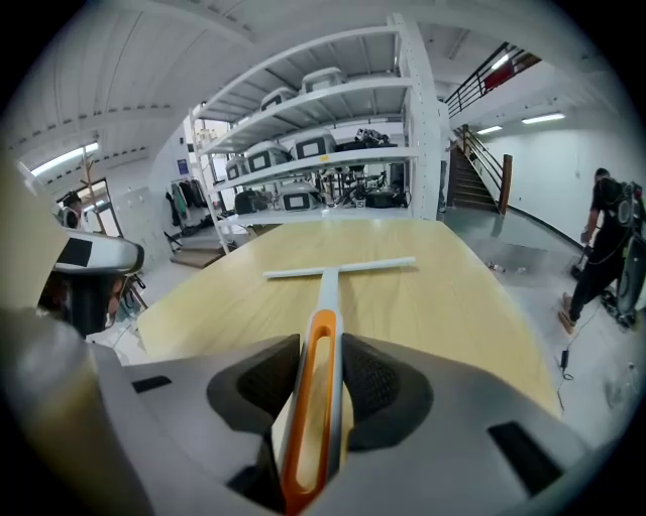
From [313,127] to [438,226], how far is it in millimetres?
1534

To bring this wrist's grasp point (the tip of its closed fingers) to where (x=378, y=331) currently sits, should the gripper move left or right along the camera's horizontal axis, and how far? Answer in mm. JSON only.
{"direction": "right", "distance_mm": 65}

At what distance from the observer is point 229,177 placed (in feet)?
4.599

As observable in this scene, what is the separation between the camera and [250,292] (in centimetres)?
23.3

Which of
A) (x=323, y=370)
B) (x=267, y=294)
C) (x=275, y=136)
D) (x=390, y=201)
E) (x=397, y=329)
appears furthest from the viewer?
(x=275, y=136)

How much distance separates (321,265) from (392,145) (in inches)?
42.40

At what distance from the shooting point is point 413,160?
1062mm

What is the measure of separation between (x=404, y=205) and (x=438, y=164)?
18.10 inches

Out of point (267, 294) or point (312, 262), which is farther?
point (312, 262)

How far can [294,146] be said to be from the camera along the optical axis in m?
1.014

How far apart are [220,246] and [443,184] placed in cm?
451.3

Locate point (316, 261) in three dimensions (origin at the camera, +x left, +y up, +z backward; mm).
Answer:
(10, 1, -291)

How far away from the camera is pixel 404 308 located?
0.532 ft

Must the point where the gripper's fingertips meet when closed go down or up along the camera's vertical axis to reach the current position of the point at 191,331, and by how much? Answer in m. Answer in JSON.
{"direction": "down", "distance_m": 0.047}

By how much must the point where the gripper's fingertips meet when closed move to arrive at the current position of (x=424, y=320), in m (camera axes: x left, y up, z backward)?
(-0.119, -0.011, -0.036)

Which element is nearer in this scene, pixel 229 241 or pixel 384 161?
pixel 384 161

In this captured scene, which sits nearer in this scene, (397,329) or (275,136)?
(397,329)

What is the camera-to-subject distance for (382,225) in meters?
0.432

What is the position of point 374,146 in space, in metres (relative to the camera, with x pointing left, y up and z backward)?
(-0.365, 0.798, -0.872)

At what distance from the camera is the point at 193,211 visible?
10.822ft

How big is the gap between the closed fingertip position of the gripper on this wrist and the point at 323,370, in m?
0.045

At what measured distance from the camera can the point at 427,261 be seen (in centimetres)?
23.4

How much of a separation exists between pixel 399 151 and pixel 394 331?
0.941 m

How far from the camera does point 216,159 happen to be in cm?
400.1

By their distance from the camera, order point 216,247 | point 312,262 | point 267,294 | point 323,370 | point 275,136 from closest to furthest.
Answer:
point 323,370, point 267,294, point 312,262, point 275,136, point 216,247

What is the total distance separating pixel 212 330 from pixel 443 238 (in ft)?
1.577

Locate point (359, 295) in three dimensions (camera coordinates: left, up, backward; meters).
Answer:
(-0.049, -0.044, -0.193)
